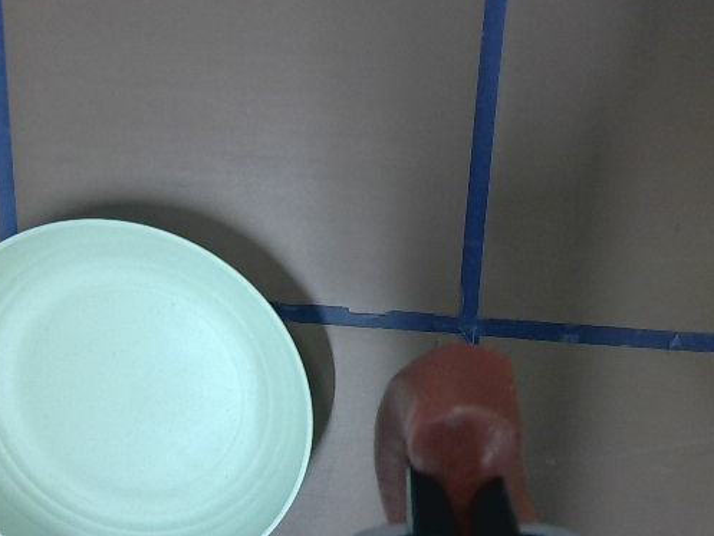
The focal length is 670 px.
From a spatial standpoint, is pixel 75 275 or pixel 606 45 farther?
pixel 75 275

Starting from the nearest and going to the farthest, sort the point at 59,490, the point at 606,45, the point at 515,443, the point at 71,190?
the point at 515,443 < the point at 606,45 < the point at 71,190 < the point at 59,490

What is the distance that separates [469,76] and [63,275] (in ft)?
0.751

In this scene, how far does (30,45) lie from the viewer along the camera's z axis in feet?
1.104

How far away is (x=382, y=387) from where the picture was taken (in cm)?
35.7

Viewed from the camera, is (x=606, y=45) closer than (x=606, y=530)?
Yes

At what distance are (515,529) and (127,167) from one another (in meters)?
0.283

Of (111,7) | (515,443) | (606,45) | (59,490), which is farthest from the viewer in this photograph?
(59,490)

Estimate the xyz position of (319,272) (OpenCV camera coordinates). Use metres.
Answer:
(-0.019, 0.002, 0.347)

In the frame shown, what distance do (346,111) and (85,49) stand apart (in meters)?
0.131

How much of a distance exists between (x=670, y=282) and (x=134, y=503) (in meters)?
0.313

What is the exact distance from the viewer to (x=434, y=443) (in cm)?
14.3

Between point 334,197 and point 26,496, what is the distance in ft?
0.774

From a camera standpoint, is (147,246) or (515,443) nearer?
(515,443)

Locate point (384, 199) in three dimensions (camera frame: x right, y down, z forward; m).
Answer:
(0.014, -0.035, 0.335)

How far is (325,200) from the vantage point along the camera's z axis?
338 mm

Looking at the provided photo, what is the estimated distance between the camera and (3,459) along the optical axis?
37.5cm

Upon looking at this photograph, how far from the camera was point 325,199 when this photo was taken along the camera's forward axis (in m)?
0.338

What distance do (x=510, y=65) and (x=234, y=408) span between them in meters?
0.227

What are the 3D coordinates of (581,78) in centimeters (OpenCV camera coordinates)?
(10.7, -9.1, 31.2)

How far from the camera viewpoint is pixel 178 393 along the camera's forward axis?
36.5 cm

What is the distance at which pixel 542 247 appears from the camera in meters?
0.332

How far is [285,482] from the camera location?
35.1cm
